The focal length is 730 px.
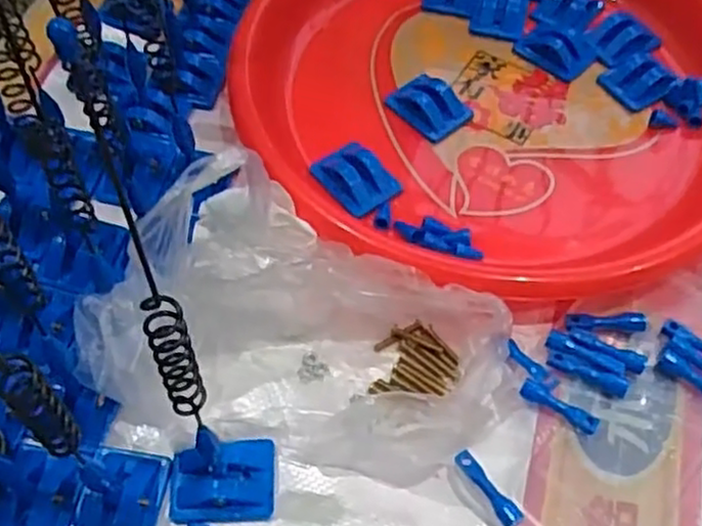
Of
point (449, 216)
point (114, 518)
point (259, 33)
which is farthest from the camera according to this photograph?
point (259, 33)

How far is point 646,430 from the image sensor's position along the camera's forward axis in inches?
13.16

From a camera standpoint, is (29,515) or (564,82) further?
(564,82)

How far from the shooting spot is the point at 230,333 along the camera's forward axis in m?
0.346

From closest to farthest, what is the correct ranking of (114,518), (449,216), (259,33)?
(114,518)
(449,216)
(259,33)

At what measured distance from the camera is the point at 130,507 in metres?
0.301

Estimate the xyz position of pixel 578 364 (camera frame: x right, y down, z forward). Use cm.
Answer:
(10.7, 4.8, 34.4)

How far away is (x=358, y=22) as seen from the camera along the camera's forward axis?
18.71 inches

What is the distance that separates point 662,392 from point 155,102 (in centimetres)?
31.5

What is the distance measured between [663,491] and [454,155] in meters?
0.206

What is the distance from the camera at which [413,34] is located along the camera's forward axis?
0.480 m

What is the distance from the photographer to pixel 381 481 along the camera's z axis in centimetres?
32.4

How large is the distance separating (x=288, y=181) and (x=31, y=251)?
13.5cm

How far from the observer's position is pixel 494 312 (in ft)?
1.097

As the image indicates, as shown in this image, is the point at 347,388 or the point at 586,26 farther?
the point at 586,26

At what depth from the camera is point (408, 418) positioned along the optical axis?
1.036ft

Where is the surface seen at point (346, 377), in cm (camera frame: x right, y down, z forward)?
(-0.2, 5.4, 34.8)

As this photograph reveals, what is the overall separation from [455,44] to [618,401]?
0.823 ft

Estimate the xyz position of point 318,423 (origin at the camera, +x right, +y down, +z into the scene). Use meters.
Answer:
(-0.014, 0.071, 0.324)

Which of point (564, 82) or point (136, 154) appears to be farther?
point (564, 82)

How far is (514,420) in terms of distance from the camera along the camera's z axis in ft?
1.112

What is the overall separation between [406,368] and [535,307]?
7.5 cm

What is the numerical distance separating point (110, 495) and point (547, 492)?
0.611 feet
